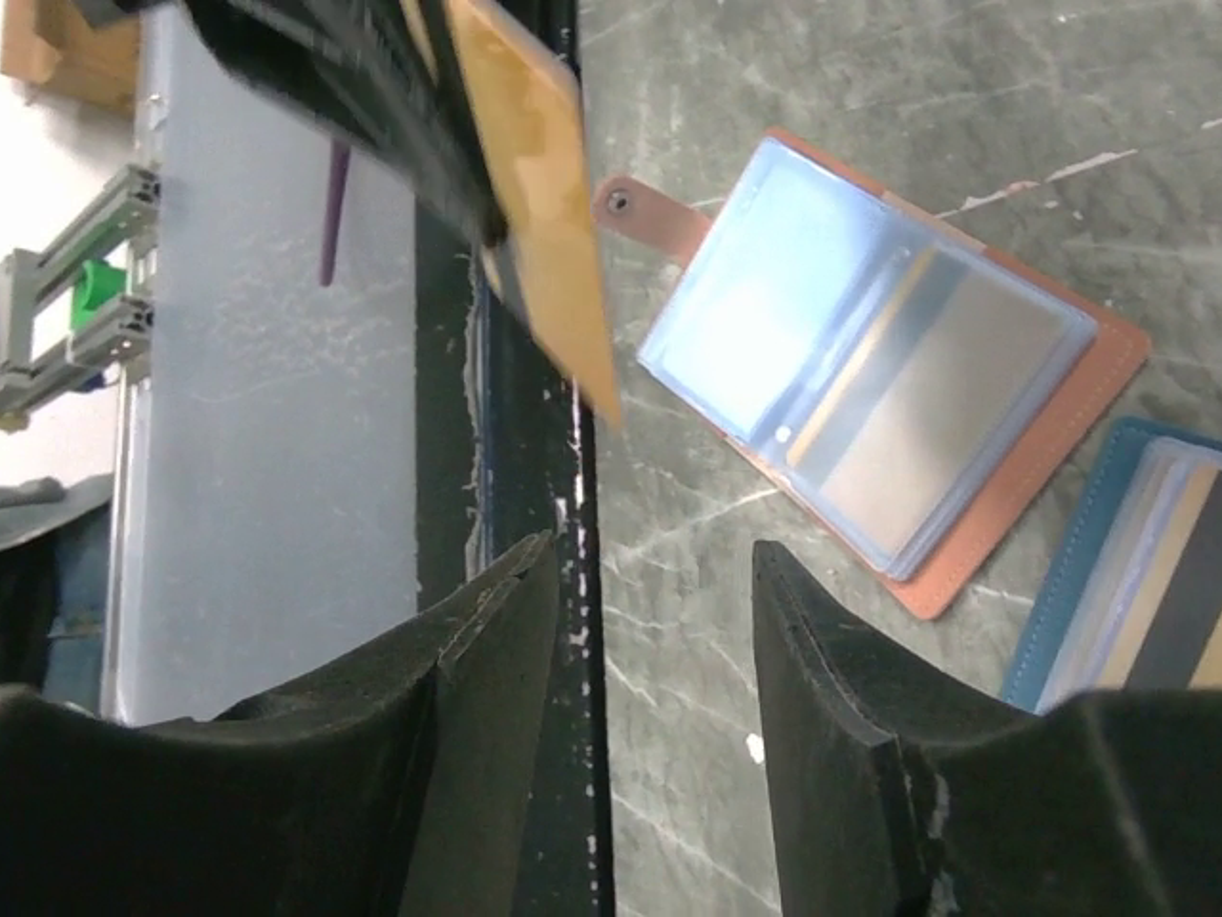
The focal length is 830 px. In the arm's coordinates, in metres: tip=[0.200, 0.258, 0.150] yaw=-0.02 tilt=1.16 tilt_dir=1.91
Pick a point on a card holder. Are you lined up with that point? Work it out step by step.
Card holder: pixel (865, 342)
Spot straight below the gripper: (940, 573)
Gap right in the image ≈ -0.018 m
Gap up in the image ≈ 0.075 m
Image right, in the arm's axes = (cos(yaw), sin(yaw)) = (cos(-0.02), sin(-0.02)) = (1.000, -0.020)
Image up, in the arm's axes = (-sin(yaw), cos(yaw)) = (0.020, 1.000)
Move = gap right * image right + gap up * image up = -0.018 * (1.000, -0.020) + 0.075 * (0.020, 1.000) = (-0.016, 0.075) m
Goal = tip + move = (0.200, 0.258) + (-0.016, 0.075) = (0.184, 0.333) m
Length of the move = sqrt((-0.016)^2 + 0.075^2) = 0.077 m
Lined up (within 0.02 m)? 0.077 >= 0.02, so no
